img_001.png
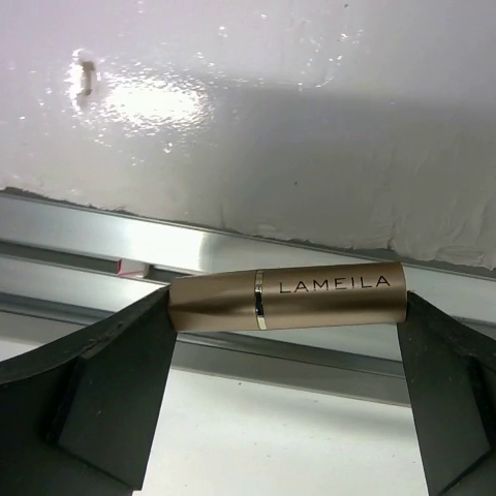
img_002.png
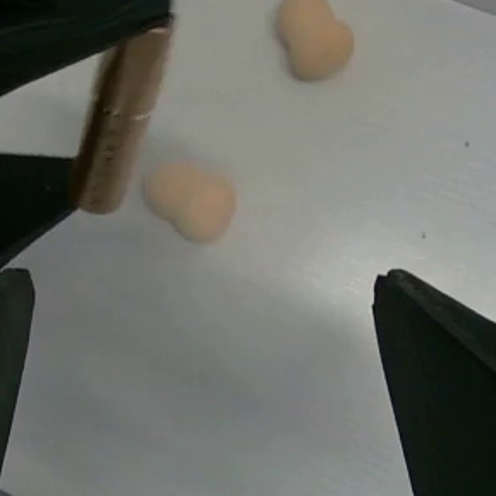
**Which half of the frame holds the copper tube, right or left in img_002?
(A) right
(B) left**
B

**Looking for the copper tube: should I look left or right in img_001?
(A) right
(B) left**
A

